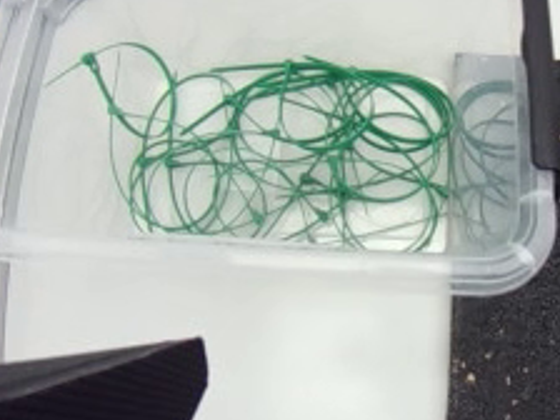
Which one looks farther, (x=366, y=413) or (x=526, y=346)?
(x=366, y=413)

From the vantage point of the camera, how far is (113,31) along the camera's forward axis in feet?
1.522

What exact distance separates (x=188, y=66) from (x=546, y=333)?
0.332 meters

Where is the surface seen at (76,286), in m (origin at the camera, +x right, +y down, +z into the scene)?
(-0.161, 0.059, 0.423)

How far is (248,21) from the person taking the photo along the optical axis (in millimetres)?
439

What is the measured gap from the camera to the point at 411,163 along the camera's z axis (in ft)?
1.245

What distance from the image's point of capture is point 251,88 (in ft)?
1.384

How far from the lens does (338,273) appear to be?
210 mm

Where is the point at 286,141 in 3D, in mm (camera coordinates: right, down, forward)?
(4, -49, 406)

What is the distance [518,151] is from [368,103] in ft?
0.662

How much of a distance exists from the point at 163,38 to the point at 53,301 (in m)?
0.229

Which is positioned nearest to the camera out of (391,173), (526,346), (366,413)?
(526,346)

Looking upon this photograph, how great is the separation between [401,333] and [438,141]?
13.4 cm

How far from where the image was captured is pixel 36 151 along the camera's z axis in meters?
0.456

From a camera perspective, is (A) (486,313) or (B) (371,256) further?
(A) (486,313)

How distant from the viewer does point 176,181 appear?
419mm

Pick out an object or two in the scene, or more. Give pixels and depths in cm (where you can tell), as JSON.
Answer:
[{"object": "bin", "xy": [18, 96], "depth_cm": 44.8}, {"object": "looped ties", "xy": [283, 148]}]

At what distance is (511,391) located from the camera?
1.081 ft
